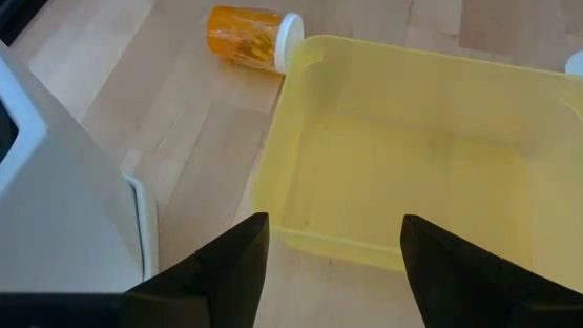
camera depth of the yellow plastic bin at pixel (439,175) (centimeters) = 24.1
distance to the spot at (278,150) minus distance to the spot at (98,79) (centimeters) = -8.3
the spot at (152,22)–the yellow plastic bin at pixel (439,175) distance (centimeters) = 28.3
